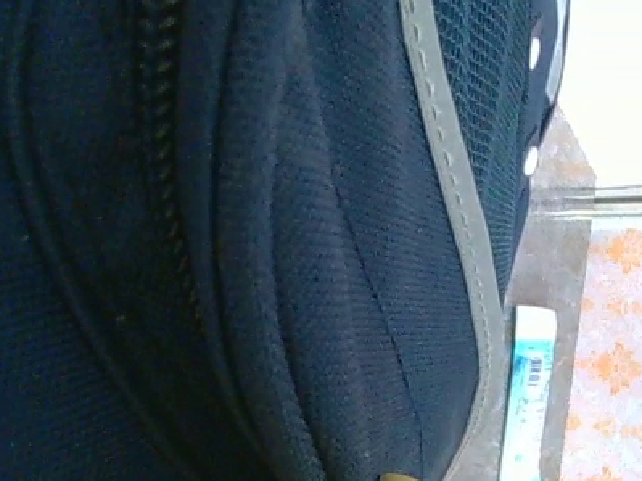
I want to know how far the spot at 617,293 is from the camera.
I'd say 28.9 inches.
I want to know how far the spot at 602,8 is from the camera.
I'd say 19.3 inches.
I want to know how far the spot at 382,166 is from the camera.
I'd say 3.0 inches.
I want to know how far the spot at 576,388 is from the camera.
I'd say 28.2 inches.
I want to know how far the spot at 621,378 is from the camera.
I'd say 27.3 inches.
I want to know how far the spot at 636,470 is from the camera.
I'd say 25.5 inches.
